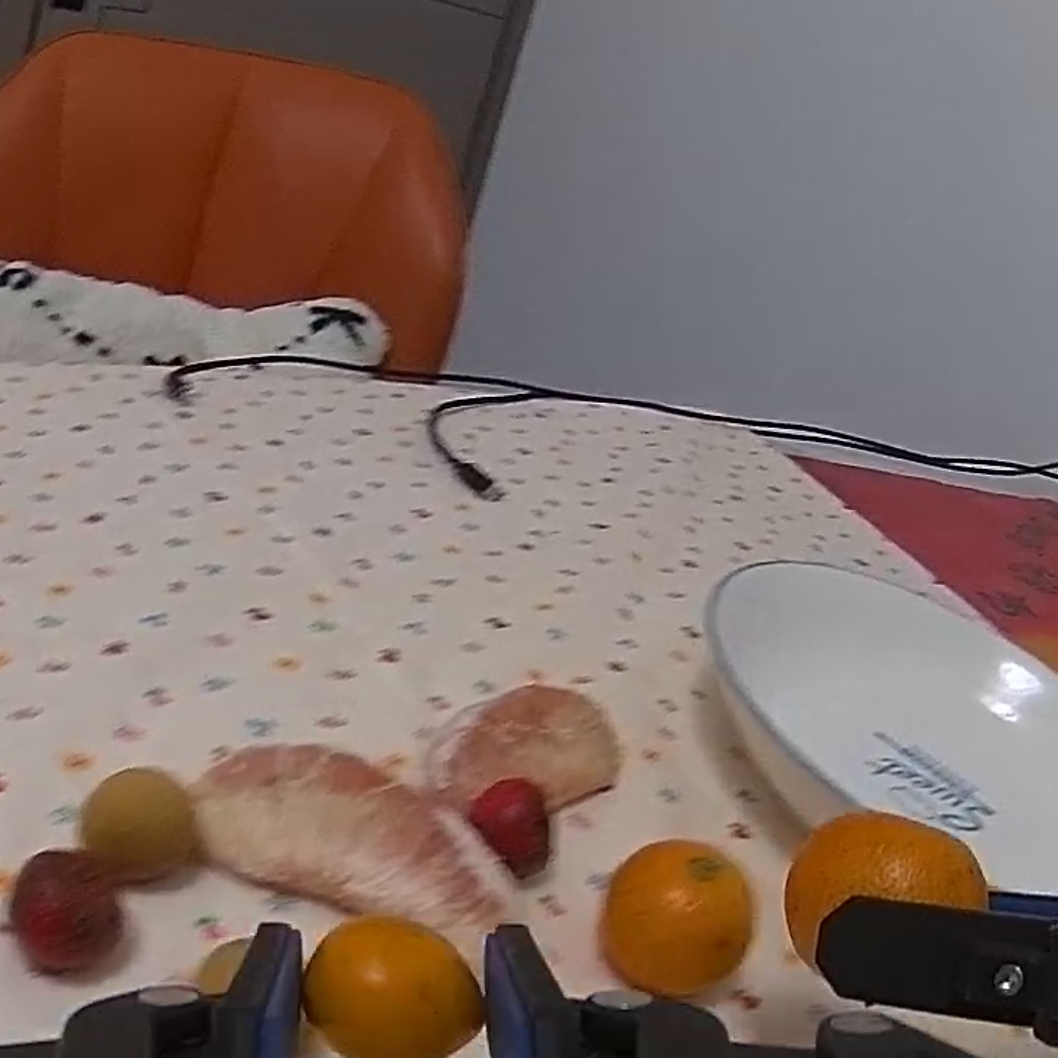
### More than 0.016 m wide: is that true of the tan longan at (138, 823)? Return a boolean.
true

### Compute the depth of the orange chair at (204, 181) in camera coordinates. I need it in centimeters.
89.9 cm

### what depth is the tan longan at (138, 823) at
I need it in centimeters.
24.2 cm

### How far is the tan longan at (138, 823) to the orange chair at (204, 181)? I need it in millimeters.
828 mm

